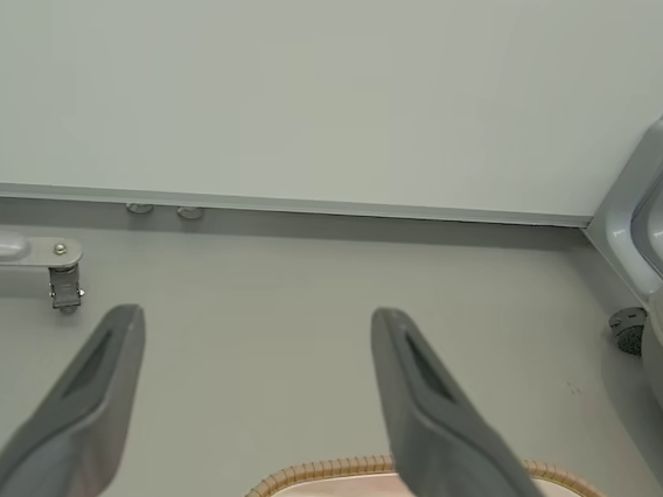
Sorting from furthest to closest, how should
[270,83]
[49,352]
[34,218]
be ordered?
[34,218] → [270,83] → [49,352]

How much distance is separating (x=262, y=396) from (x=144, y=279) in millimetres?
220

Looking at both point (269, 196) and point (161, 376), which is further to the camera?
point (269, 196)

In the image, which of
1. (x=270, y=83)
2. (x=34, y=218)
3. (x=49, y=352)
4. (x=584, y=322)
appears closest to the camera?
(x=49, y=352)

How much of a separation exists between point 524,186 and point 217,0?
0.471 m

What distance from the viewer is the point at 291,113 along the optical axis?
0.677 metres

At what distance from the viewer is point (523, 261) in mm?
893

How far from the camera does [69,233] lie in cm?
72.4

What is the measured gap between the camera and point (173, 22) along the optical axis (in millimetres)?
582

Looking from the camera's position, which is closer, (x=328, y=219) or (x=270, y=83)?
(x=270, y=83)

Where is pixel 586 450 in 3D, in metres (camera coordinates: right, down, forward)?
(0.275, 0.220, 0.649)

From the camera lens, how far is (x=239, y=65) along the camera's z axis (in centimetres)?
62.9

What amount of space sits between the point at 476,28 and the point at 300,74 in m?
0.193

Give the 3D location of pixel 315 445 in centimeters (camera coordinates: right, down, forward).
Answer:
(-1.4, 19.9, 57.2)

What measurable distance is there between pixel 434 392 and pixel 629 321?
791 millimetres

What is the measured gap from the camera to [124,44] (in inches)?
23.04

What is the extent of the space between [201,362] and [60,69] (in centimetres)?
35.0

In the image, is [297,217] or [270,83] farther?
[297,217]

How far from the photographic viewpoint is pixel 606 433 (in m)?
0.677

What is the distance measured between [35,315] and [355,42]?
0.467 meters

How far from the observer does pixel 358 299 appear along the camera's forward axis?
74.8 centimetres

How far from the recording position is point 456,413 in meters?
0.084

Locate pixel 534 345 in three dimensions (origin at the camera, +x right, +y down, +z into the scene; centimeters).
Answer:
(25.3, 12.4, 75.8)
